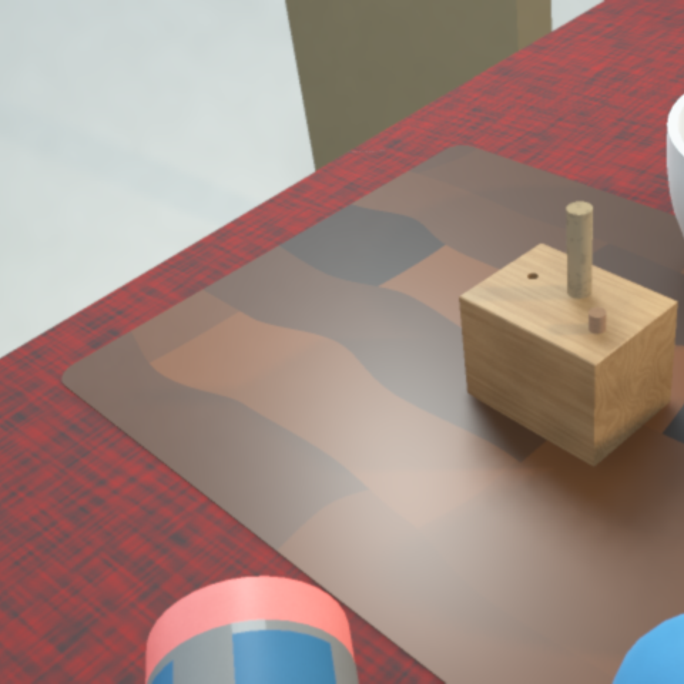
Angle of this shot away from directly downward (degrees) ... 53
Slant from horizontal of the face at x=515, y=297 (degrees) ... 0
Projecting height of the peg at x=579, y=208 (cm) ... 4
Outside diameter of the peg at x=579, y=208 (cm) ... 1
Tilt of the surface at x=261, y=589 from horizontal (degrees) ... 16
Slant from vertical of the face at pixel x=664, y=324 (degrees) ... 0
